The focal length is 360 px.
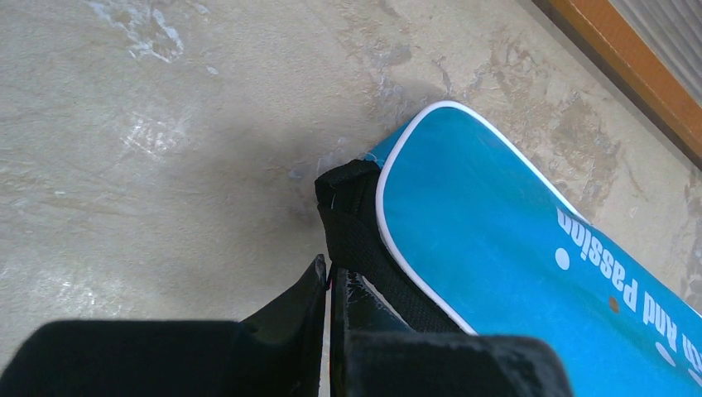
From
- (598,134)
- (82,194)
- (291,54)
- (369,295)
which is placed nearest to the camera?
(369,295)

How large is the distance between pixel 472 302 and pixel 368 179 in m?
0.073

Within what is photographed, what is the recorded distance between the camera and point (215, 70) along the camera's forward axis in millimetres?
151

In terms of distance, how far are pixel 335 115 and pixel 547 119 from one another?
0.141 m

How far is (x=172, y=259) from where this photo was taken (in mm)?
152

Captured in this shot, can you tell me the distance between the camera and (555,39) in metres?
0.219

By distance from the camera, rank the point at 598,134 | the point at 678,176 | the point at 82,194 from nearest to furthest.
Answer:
1. the point at 82,194
2. the point at 598,134
3. the point at 678,176

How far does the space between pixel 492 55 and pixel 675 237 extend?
0.232 m

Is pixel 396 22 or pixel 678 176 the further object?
pixel 678 176

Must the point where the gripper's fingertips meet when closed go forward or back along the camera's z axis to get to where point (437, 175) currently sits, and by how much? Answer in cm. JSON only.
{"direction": "forward", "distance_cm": 2.1}

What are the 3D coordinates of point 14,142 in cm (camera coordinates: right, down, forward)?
(-12.5, -2.2, 12.9)

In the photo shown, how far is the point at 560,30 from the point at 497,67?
0.180ft

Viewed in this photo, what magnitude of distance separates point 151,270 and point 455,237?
134 mm

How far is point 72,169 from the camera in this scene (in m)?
0.136

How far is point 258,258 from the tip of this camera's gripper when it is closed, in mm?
41

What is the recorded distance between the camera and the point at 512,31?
0.679 ft

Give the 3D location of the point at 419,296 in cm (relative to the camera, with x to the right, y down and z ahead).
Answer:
(2.5, 3.7, 13.9)

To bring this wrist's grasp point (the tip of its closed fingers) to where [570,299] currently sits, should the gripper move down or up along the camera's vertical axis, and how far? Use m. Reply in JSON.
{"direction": "down", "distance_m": 0.028}

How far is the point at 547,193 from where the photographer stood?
20.2 centimetres

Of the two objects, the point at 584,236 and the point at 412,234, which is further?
the point at 584,236

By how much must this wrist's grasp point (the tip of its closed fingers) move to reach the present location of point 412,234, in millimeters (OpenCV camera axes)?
(32, -11, 8)

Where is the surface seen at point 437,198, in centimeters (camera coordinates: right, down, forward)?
(3.8, -0.1, 16.5)

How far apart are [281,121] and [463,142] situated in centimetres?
9.0

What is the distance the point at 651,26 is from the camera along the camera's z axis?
245mm

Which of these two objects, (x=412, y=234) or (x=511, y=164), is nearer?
(x=412, y=234)

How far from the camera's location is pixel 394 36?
179 mm

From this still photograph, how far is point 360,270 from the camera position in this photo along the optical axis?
0.432 ft
